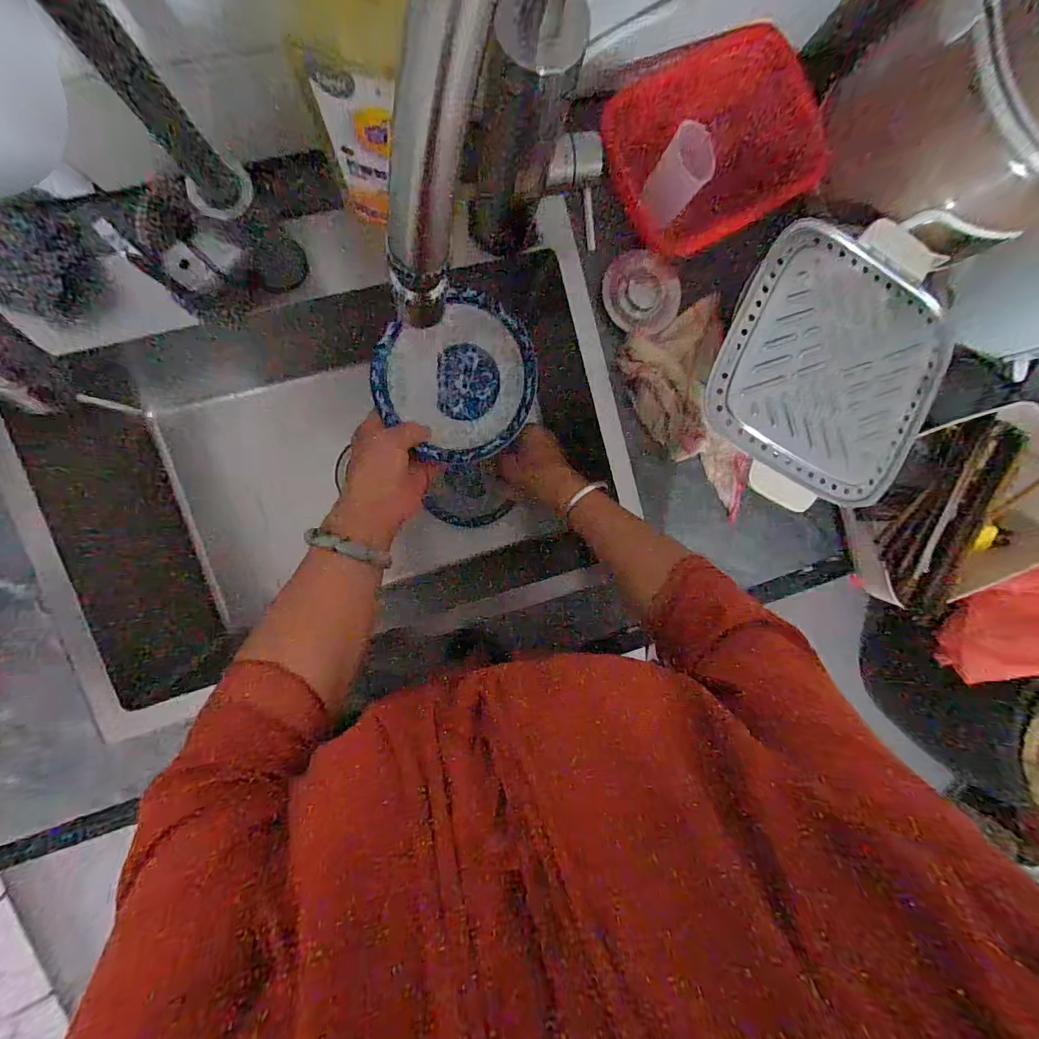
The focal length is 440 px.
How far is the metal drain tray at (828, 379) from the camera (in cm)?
43.0
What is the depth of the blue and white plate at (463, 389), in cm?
42.6
